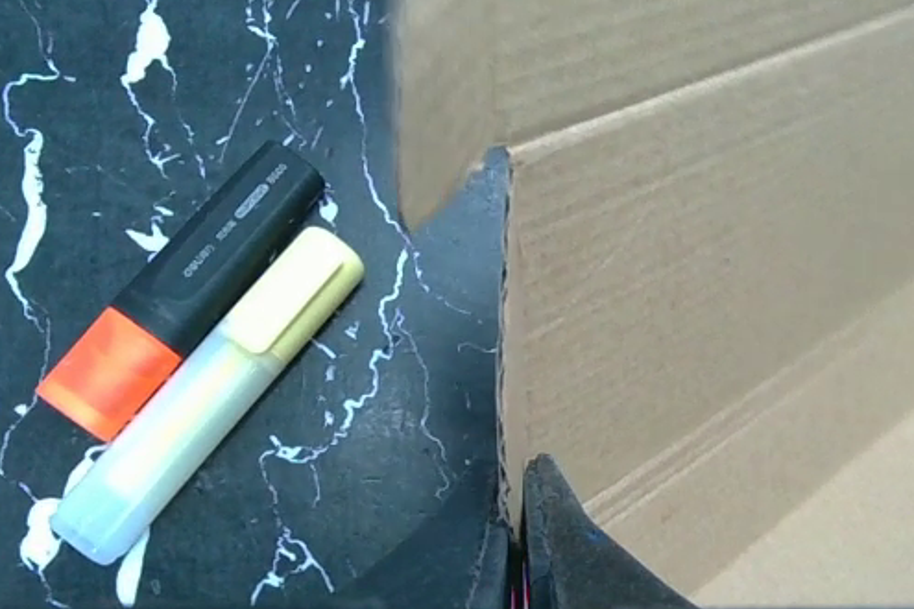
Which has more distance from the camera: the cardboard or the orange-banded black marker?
The orange-banded black marker.
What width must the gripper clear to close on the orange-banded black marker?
3 cm.
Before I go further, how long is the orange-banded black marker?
10 cm.
